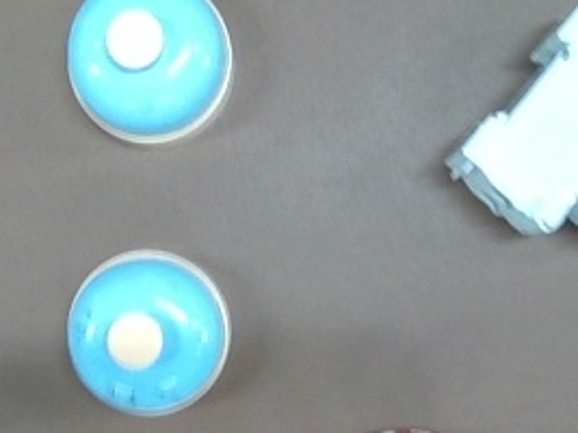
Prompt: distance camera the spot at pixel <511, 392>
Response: 33.1 cm

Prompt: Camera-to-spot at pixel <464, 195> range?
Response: 33.5 cm

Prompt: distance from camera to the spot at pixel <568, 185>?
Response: 30.1 cm

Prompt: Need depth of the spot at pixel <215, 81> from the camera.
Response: 31.3 cm

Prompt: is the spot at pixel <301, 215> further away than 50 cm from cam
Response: No

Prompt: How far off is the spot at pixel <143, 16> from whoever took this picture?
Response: 29.7 cm

